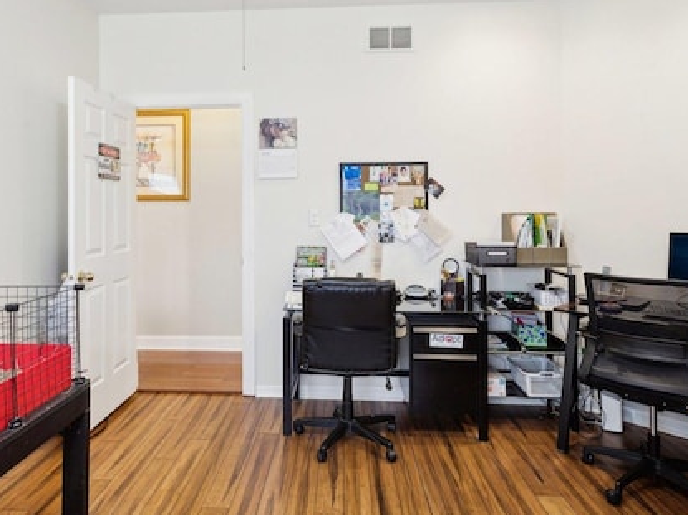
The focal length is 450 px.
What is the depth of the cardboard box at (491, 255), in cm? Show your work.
Edges: (464, 254), (517, 254)
Physical size ~ 33.9 cm
Apparent size = 517 - 464 = 53 px
Depth = focal length * physical size / apparent size = 450 * 33.9 / 53 = 287.8 cm
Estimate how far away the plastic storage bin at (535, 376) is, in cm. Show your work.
Edges: (510, 375), (562, 375)
Physical size ~ 33.3 cm
Apparent size = 562 - 510 = 52 px
Depth = focal length * physical size / apparent size = 450 * 33.3 / 52 = 288.2 cm
